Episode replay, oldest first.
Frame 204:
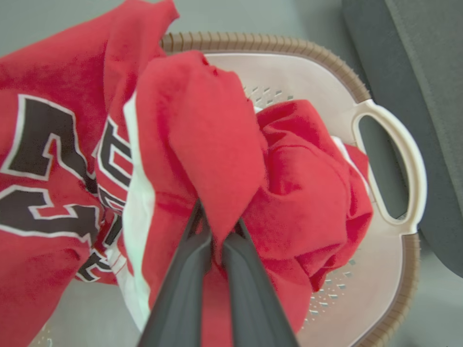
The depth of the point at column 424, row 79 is 0.30 m.
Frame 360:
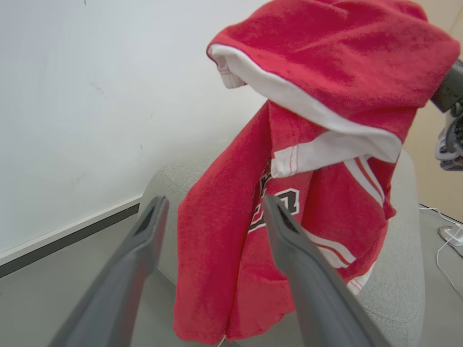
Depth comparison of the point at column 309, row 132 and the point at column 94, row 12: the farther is the point at column 94, row 12.
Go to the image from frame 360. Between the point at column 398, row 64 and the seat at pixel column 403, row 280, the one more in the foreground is the point at column 398, row 64.
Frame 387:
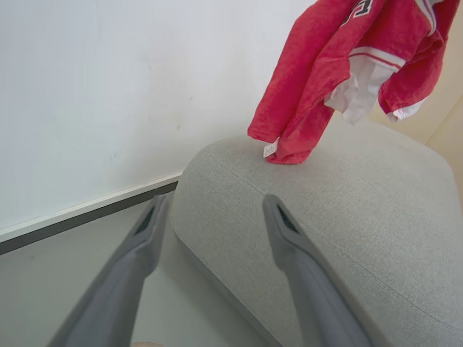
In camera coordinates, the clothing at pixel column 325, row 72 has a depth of 0.34 m.
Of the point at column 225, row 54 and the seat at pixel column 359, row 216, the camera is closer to the seat at pixel column 359, row 216.
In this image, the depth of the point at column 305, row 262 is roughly 0.07 m.
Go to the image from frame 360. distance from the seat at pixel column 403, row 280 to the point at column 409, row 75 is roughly 0.37 m
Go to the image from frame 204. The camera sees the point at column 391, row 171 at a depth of 0.39 m.
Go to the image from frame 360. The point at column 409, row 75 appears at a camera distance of 0.15 m.
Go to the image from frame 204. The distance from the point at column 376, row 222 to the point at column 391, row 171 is 0.23 m.
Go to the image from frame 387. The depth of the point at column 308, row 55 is 0.35 m.
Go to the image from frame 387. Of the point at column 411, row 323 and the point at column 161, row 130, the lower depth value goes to the point at column 411, row 323.
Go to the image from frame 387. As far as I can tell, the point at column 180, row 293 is 0.55 m from the camera.
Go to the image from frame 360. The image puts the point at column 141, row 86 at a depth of 0.62 m.
